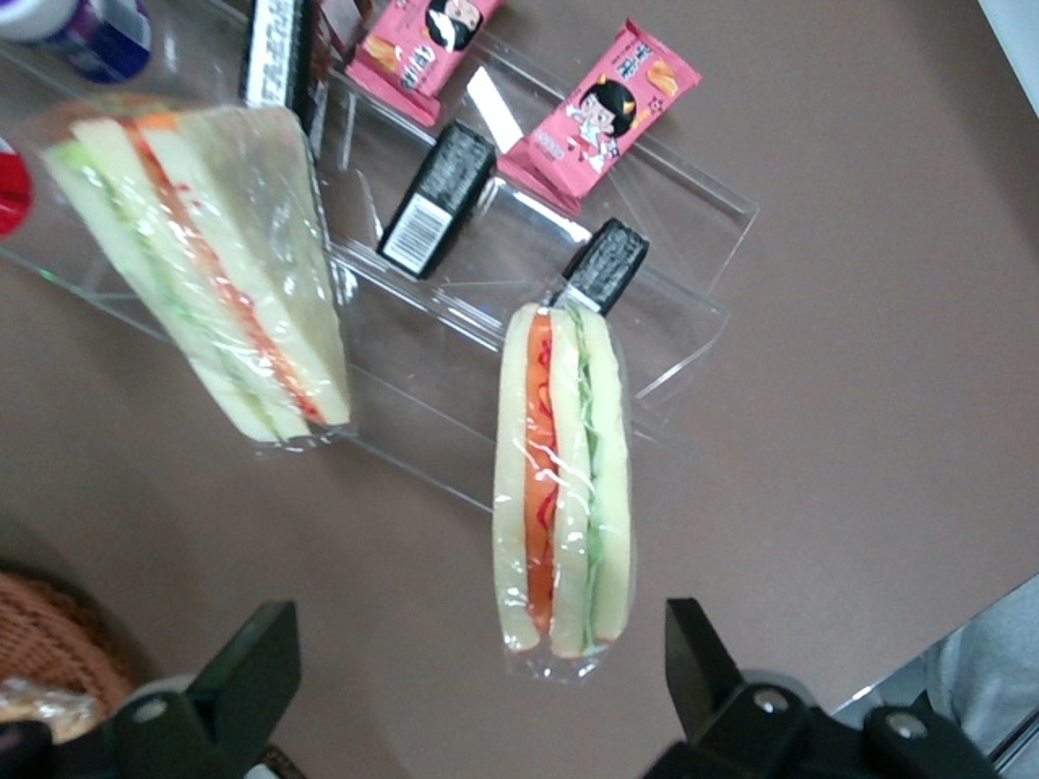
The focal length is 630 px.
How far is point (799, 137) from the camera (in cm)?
44.6
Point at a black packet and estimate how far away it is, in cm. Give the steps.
Position in the image: (604, 268)
Opposite edges: (574, 257), (624, 290)
Size in pixels = √((624 - 574)² + (290 - 257)²) = 60 px
True size ≈ 2.9 cm
Depth = focal length · true size / size in pixels = 630 · 2.9 / 60 = 30.4 cm
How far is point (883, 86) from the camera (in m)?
0.45
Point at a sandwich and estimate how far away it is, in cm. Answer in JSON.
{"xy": [562, 476], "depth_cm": 23.4}
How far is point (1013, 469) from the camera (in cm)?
49.2
